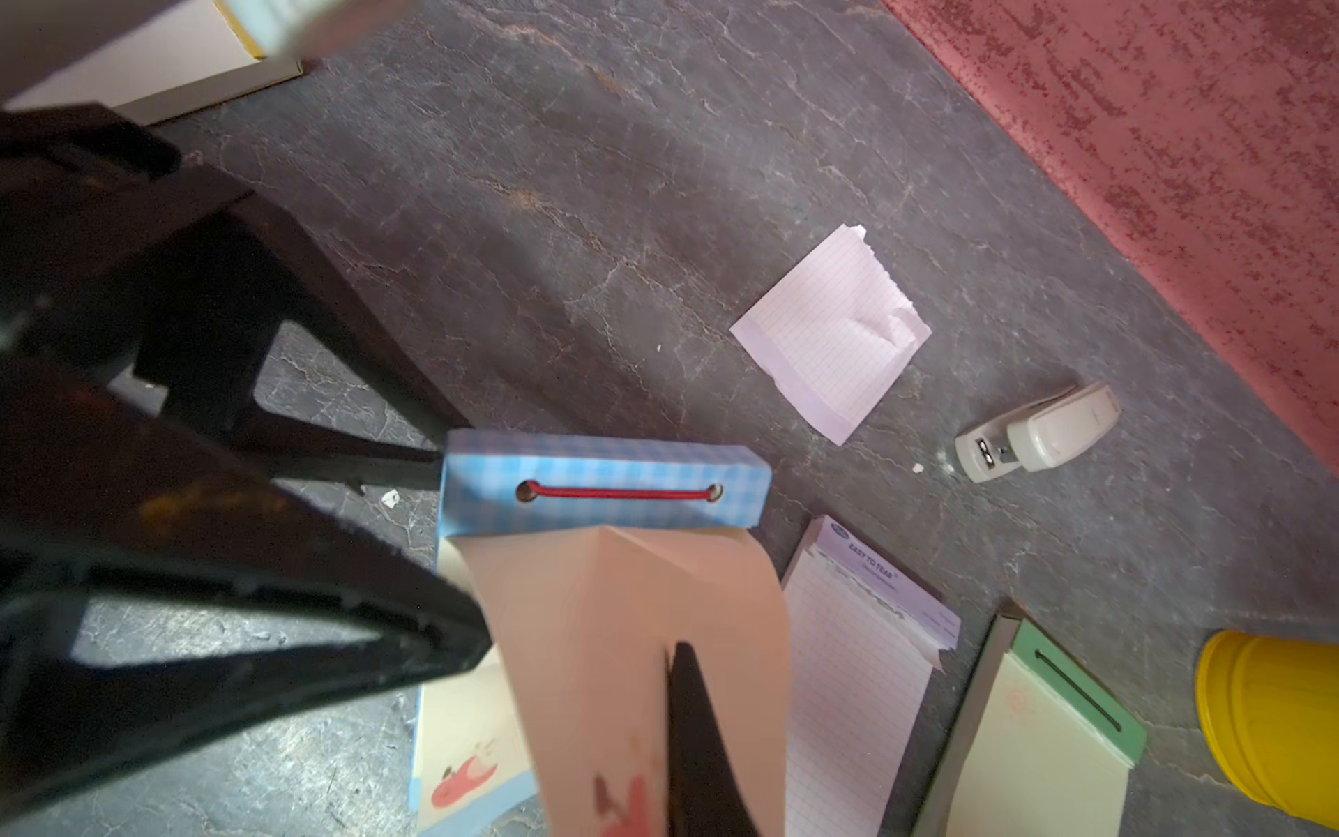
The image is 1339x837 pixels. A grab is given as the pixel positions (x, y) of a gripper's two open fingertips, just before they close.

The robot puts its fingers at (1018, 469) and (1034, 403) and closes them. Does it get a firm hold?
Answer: No

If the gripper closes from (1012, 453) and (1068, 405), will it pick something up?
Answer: No

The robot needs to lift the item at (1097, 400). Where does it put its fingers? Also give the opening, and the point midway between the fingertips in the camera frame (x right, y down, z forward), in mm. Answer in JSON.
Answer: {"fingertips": [[1018, 383], [1062, 474]], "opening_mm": 58, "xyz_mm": [238, 11, 294]}

